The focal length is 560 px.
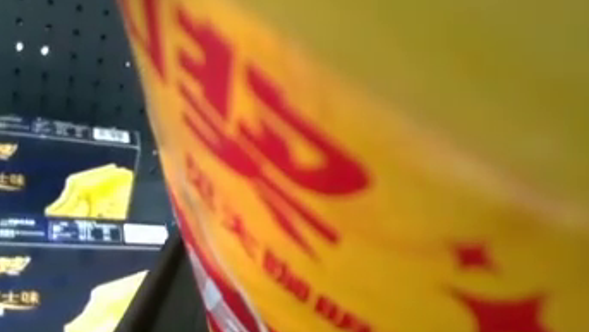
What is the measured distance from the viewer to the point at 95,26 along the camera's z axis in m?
0.534

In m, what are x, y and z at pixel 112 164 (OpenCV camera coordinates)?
(-0.158, -0.001, 0.496)

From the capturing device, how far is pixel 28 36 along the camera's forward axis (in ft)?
1.710

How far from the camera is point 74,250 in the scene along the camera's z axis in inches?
14.56

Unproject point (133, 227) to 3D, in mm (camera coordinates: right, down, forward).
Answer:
(-112, 43, 396)

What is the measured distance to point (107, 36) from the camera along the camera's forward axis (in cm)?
54.2

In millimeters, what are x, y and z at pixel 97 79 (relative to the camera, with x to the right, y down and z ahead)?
(-192, -83, 561)

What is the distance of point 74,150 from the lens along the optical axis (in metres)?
0.479

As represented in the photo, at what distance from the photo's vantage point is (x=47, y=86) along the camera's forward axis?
548 mm

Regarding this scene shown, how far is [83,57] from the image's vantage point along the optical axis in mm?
544

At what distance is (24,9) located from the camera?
0.509 metres

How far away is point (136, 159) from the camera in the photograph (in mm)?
500
